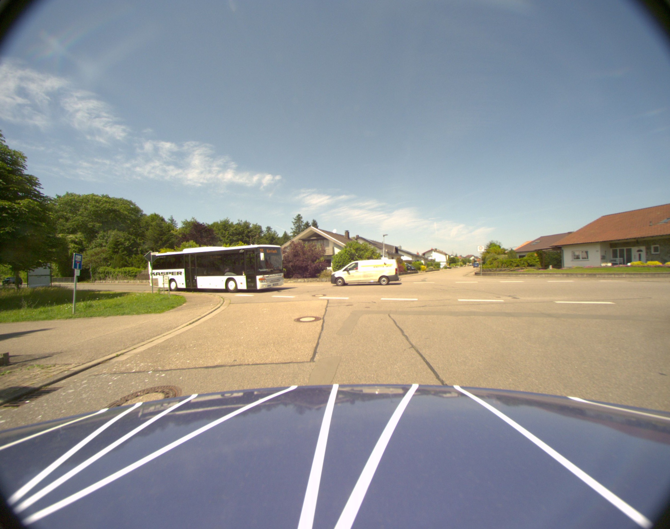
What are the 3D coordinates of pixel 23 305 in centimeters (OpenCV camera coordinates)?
(-1382, 168, 1039)

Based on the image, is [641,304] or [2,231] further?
[2,231]

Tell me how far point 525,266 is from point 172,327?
4663cm

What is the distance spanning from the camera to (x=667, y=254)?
947 inches

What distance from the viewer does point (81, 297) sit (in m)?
14.2

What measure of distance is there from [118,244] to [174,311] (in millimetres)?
46205

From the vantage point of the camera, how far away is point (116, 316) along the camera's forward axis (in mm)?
9272

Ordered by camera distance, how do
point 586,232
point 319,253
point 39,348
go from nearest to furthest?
point 39,348, point 319,253, point 586,232

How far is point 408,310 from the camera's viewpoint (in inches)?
325

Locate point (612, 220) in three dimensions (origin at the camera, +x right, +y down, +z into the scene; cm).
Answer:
(3696, -625, 3153)

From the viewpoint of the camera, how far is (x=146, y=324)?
309 inches

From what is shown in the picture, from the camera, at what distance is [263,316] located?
830 cm

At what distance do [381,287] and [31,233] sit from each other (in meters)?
20.8

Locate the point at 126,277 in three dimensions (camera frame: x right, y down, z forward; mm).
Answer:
(-32837, 1545, 36811)

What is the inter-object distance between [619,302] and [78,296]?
86.7ft

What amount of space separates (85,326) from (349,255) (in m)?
24.3

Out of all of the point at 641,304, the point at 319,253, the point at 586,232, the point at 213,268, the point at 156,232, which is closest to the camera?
the point at 641,304

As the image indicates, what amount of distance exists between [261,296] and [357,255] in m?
17.4

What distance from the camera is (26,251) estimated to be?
12.4 meters

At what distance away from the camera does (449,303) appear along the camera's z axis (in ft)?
30.3

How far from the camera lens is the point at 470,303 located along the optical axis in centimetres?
895

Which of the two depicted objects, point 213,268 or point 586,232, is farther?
point 586,232

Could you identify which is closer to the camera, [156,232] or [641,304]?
[641,304]
